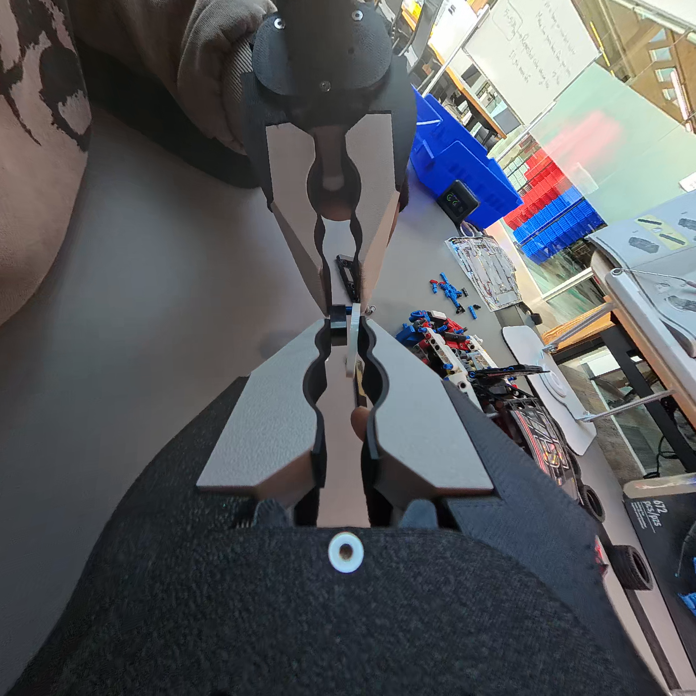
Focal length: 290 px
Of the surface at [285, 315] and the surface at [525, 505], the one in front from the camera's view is the surface at [525, 505].
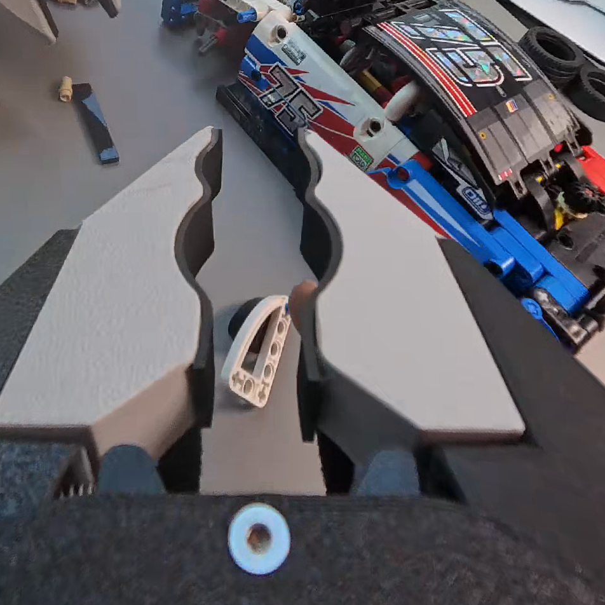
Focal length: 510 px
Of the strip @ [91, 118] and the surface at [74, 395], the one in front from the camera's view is the surface at [74, 395].
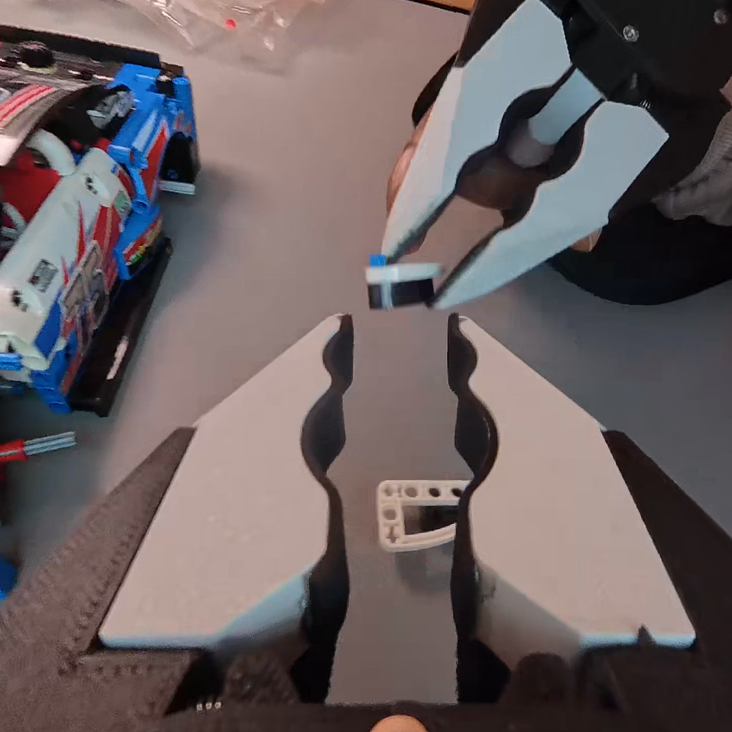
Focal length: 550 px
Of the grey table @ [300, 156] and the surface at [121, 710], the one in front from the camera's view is the surface at [121, 710].
